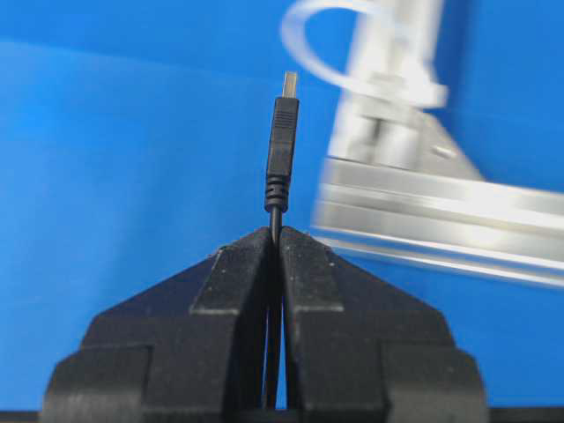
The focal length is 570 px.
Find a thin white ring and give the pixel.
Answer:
[300, 36]

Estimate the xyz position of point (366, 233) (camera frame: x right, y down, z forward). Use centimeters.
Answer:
(3.3, 0.5, 21.4)

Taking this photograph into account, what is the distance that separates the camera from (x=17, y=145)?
0.27m

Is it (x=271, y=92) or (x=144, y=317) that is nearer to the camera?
(x=144, y=317)

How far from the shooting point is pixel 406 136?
0.23 meters

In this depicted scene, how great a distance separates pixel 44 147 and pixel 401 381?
23.9 cm

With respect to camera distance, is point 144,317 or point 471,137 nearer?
point 144,317

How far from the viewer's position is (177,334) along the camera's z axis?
7.6cm

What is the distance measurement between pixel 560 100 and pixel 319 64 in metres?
0.11

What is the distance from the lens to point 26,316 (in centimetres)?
23.7

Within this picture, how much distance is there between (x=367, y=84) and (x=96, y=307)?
0.14 metres

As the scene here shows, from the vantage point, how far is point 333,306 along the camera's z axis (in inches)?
3.39

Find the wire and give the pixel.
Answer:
(282, 142)

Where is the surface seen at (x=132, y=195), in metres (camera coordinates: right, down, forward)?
(-0.065, -0.011, 0.255)

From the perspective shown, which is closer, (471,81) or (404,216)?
(404,216)

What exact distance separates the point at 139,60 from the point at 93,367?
0.778 feet

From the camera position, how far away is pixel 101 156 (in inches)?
10.35

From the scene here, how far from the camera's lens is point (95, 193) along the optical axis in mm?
256

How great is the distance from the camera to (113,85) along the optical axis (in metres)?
0.28
